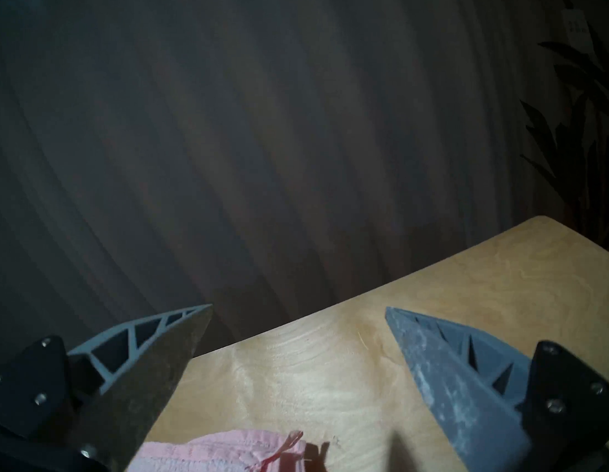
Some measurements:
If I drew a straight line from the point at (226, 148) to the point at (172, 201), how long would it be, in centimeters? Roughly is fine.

26

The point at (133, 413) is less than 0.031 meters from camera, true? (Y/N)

N

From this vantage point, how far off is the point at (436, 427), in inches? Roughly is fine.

9

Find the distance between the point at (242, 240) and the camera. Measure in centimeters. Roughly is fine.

93

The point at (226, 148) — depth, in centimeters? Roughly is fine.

79

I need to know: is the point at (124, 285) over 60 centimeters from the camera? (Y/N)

Y

